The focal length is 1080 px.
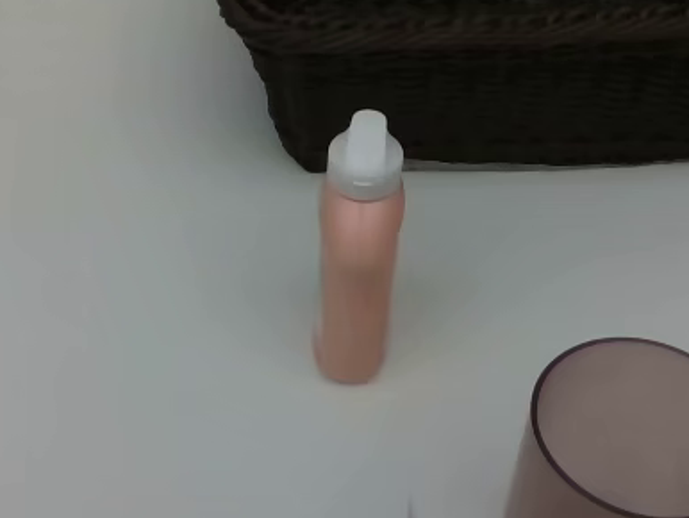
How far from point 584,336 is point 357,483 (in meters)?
0.132

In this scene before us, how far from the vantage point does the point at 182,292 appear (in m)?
0.501

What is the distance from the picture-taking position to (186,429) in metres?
0.449

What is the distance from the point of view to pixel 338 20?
1.582 feet

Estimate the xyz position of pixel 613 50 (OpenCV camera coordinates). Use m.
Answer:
(0.120, -0.092, 0.495)

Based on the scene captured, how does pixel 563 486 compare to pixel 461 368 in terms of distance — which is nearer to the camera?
pixel 563 486

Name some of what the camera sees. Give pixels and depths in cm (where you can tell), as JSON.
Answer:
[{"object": "dark basket", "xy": [525, 15]}, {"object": "cup", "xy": [627, 481], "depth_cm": 39.8}]

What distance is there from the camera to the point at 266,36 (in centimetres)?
47.7

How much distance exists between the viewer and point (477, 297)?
0.508 metres

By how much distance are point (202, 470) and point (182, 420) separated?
0.026 m

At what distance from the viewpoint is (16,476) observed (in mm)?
429

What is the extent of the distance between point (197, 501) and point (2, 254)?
0.165 metres

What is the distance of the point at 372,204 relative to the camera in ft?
1.322

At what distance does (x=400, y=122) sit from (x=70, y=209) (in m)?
0.167

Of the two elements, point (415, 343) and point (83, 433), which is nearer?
point (83, 433)

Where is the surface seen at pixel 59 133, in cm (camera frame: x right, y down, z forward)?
(-14.9, -6.6, 57.0)

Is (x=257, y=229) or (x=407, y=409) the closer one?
(x=407, y=409)

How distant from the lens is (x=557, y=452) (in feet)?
1.290
